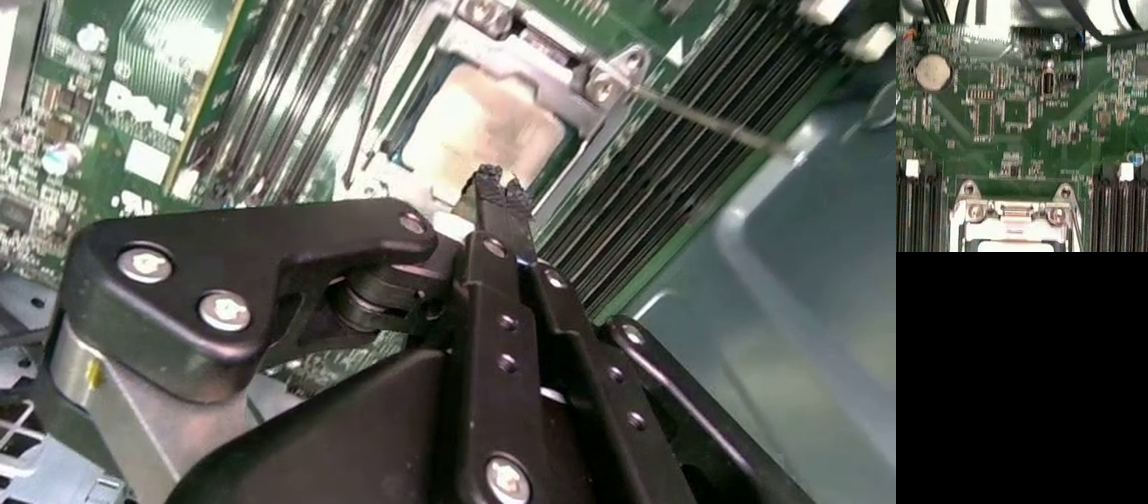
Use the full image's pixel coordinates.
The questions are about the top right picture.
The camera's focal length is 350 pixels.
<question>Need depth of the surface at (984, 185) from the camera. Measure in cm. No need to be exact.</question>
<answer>20 cm</answer>
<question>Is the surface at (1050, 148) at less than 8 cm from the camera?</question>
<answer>no</answer>
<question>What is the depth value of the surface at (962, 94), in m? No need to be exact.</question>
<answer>0.20 m</answer>
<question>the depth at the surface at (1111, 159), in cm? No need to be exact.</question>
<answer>20 cm</answer>
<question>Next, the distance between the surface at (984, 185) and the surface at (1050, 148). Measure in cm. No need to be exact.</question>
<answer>4 cm</answer>
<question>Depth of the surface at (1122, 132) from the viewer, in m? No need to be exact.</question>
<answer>0.21 m</answer>
